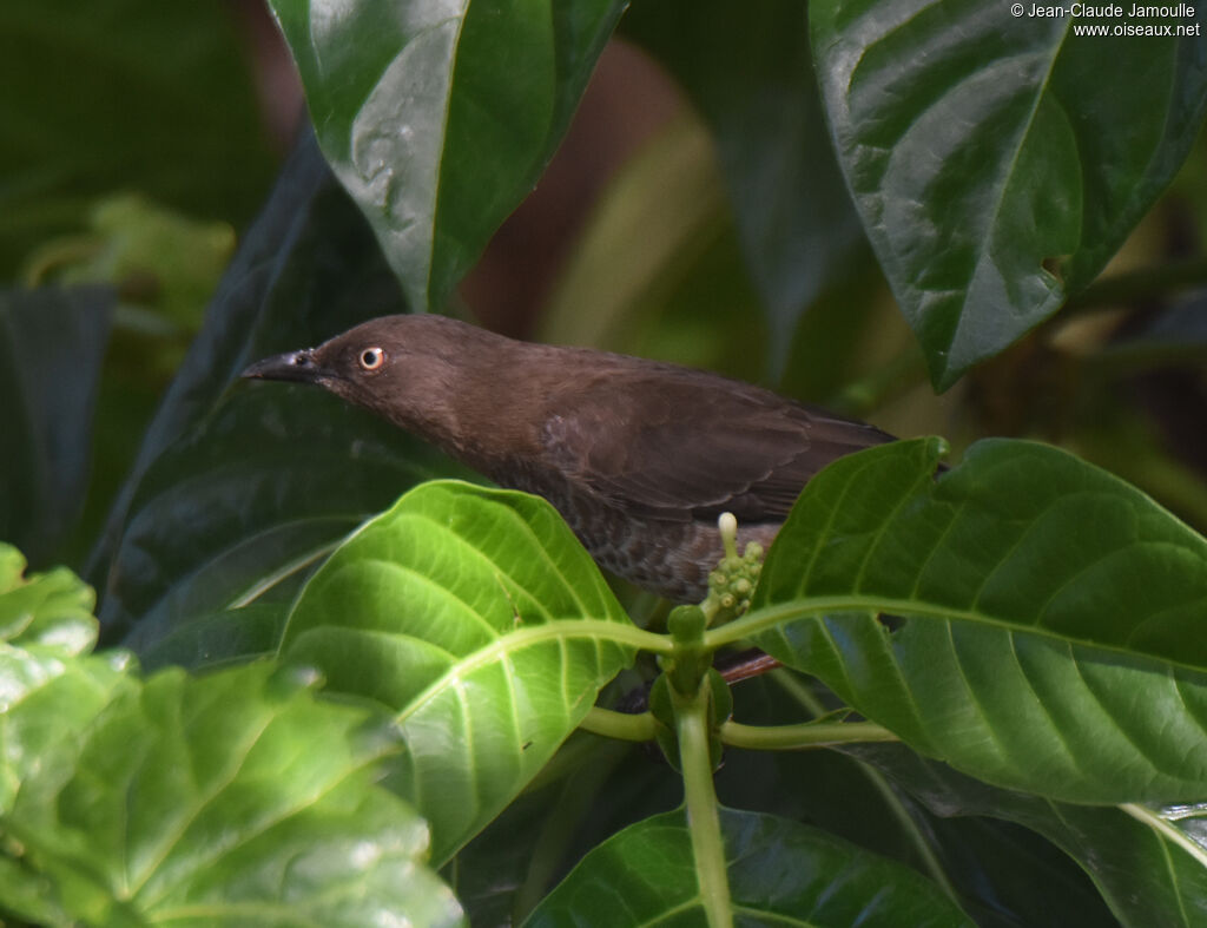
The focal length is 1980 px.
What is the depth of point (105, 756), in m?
0.352
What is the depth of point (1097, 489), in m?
0.383
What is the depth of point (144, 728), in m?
0.352
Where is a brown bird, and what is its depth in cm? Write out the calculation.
Pixel: (591, 435)
Edge pixels: (248, 368), (890, 441)
Size in pixels = √((890 − 248)² + (441 − 368)²) = 646 px
Real size ≈ 18.7 cm
Depth = focal length × real size / size in pixels = 1980 × 18.7 / 646 = 57.3 cm
